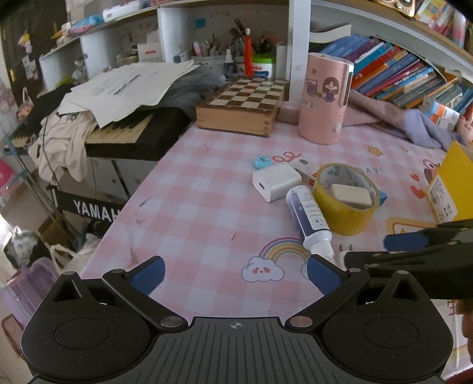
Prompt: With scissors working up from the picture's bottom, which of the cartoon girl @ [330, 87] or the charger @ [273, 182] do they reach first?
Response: the charger

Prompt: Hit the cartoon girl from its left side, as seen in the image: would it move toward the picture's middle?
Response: no

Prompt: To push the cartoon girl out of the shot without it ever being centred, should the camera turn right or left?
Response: left

